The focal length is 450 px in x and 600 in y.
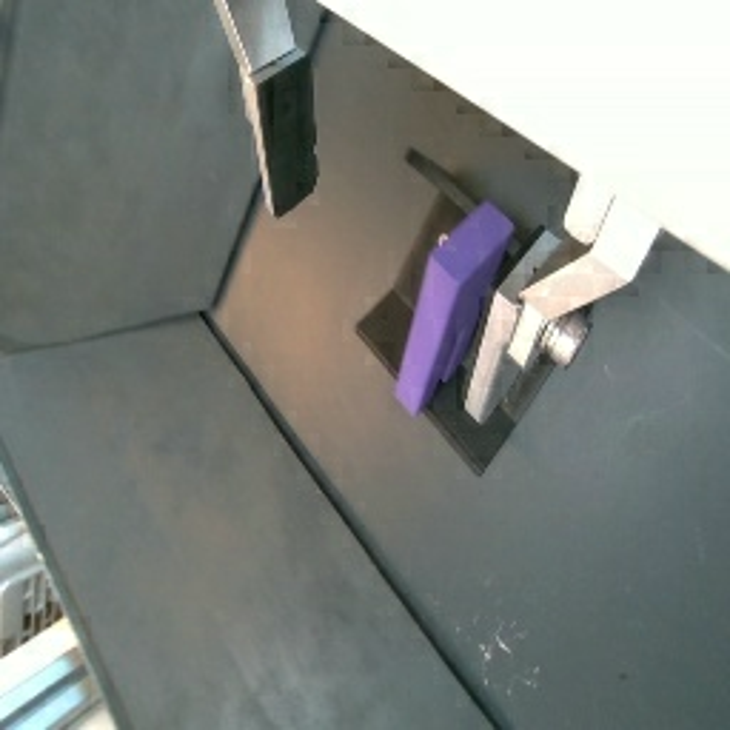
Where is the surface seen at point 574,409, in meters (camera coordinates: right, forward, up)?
(0.145, 0.294, -0.022)

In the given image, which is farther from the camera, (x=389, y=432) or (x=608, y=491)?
(x=389, y=432)

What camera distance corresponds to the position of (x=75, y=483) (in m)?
0.399

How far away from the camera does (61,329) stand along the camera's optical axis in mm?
452

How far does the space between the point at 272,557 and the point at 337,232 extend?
214 millimetres

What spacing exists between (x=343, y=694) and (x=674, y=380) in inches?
11.12

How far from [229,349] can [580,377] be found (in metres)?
0.322

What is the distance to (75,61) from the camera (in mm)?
355

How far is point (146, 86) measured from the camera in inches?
14.43

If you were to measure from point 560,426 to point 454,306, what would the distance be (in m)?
0.123

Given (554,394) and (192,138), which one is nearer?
(554,394)

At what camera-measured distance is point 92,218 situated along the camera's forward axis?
0.408m

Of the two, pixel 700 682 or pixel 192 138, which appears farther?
pixel 192 138

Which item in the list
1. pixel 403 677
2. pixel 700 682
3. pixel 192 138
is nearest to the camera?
pixel 700 682

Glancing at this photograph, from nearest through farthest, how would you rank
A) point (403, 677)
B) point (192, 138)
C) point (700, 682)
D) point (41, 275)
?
point (700, 682)
point (403, 677)
point (192, 138)
point (41, 275)

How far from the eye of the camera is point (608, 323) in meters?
0.280

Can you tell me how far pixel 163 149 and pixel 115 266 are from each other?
10.4 cm

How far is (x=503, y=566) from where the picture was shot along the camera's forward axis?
328mm

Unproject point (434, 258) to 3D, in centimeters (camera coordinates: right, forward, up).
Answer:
(3.9, 22.3, 4.0)

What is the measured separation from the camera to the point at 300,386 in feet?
1.345

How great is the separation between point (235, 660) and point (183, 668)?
40 millimetres

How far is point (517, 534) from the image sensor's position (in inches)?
12.63

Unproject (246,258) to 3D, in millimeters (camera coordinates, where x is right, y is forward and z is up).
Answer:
(-107, 431, 78)
